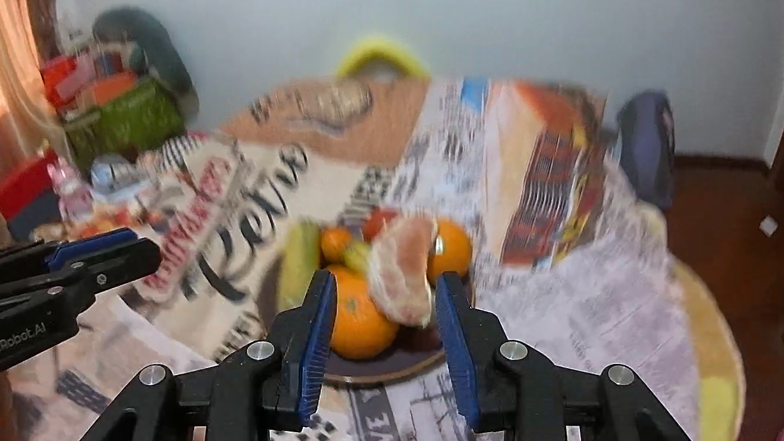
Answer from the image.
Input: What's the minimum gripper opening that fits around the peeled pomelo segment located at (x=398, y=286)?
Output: 1.7 inches
